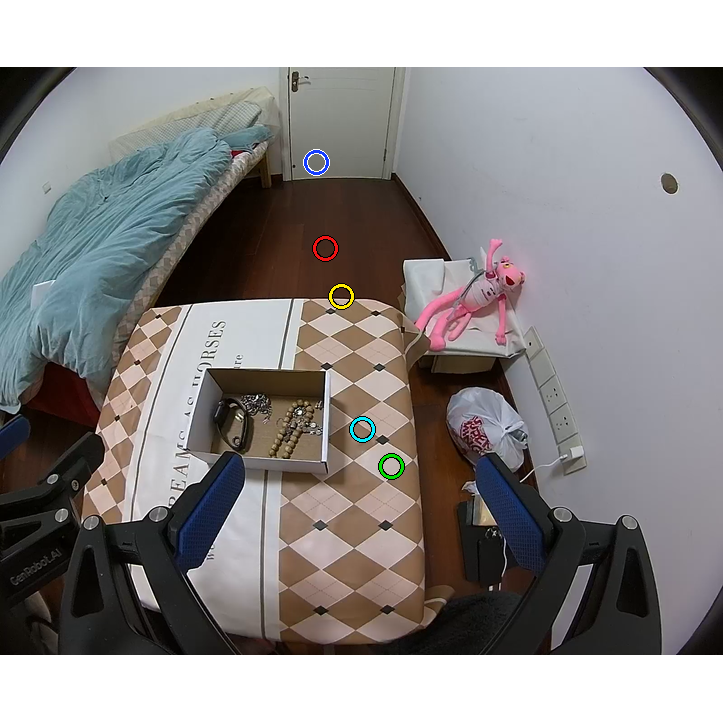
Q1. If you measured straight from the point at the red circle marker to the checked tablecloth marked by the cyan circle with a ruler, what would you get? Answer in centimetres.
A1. 123.8 centimeters

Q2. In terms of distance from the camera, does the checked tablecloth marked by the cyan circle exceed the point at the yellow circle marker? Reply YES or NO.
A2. NO

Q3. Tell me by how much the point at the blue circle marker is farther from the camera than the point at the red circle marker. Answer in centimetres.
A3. 45.7 centimeters

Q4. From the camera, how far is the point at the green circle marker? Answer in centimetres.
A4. 36.6 centimeters

